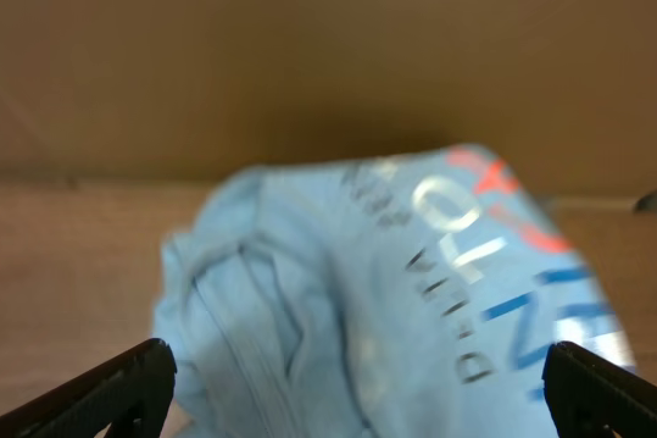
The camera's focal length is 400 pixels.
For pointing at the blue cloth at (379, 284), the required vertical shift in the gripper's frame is down.
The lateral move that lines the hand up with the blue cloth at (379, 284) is 10 millimetres right.
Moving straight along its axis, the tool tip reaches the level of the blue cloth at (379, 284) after 94 millimetres.
